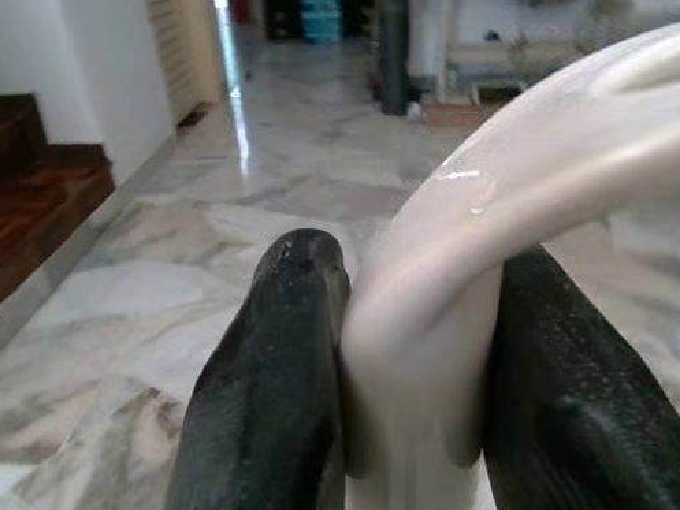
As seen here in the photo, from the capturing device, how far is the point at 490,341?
6.7 centimetres

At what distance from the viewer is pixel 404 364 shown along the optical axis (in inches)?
2.50

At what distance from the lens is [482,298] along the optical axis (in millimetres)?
64

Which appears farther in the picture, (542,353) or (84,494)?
(84,494)

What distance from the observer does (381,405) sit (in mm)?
67

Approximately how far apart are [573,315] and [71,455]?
1.144 meters

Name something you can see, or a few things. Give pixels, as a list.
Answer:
- cream looped dustpan handle (580, 142)

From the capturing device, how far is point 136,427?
1063 mm

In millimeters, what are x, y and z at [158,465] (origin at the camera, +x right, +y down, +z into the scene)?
(-327, 378, 987)

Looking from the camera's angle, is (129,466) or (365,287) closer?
(365,287)

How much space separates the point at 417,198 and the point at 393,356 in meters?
0.018

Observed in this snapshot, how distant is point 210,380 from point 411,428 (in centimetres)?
2.6

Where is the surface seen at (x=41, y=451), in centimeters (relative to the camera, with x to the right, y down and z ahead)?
(-55.6, 36.7, 102.3)

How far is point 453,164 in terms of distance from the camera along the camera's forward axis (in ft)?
0.207

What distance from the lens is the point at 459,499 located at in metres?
0.083

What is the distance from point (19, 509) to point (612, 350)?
1118 millimetres

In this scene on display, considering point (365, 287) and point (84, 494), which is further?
point (84, 494)

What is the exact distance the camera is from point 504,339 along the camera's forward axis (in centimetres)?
6.6
